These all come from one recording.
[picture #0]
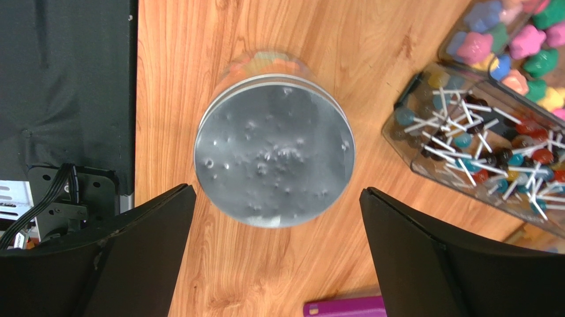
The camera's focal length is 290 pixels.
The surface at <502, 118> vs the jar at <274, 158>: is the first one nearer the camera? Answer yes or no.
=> no
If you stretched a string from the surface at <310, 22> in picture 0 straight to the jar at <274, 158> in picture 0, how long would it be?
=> 12.5 cm
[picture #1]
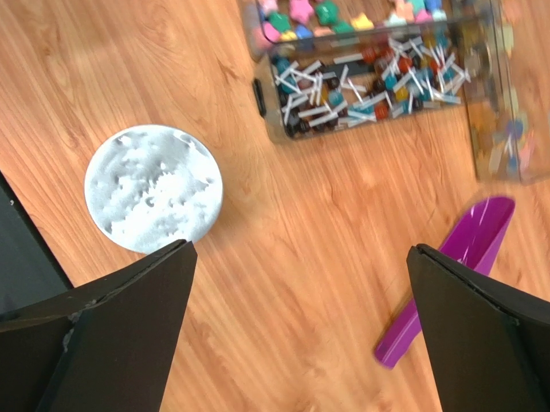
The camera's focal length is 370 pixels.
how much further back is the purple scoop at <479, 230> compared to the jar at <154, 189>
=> 16.9 cm
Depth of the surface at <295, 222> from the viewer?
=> 37.5 cm
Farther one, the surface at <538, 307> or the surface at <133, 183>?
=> the surface at <133, 183>
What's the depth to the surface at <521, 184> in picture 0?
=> 28.8 cm
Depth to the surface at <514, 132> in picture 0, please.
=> 27.3 cm
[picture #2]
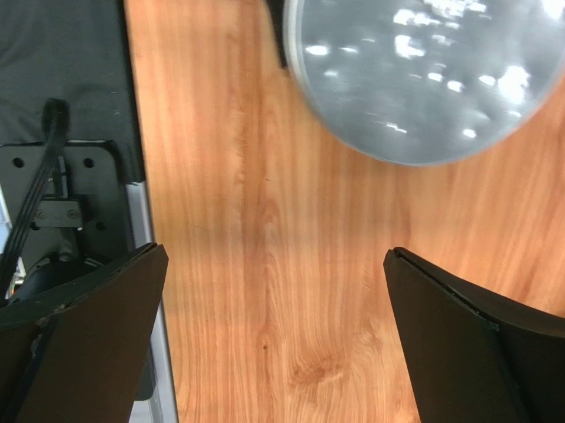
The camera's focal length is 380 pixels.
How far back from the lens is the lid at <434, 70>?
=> 11.5 cm
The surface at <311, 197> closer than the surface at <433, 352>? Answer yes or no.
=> no
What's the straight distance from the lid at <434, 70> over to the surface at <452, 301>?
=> 6.8 cm
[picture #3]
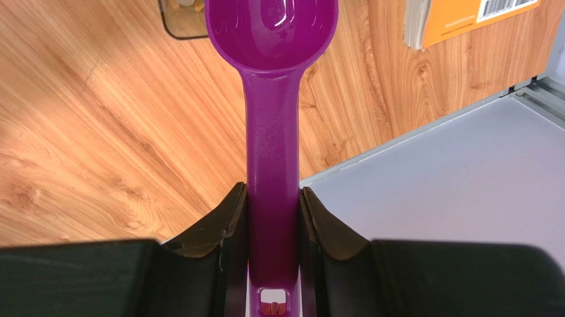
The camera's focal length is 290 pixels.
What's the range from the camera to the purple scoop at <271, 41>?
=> 11.3 cm
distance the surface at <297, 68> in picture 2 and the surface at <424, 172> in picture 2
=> 14.7 cm
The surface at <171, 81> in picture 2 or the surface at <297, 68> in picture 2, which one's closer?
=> the surface at <297, 68> in picture 2
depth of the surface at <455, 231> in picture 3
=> 35.0 cm
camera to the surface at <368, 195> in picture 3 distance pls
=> 41.4 cm
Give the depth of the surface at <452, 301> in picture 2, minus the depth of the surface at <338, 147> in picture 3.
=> -27.1 cm
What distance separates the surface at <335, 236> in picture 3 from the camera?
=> 8.1 cm
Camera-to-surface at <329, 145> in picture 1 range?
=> 37.7 cm
